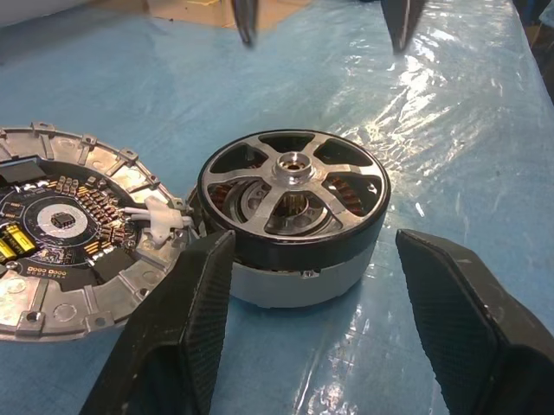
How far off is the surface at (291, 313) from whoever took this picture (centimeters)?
16.4 centimeters
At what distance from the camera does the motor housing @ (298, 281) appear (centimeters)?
14.1 centimeters
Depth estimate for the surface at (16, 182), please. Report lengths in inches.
5.3 inches
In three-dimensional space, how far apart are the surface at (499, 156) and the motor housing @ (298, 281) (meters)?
0.206 meters
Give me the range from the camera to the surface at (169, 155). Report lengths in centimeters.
27.1 centimeters
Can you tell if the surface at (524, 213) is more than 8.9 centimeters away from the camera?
Yep
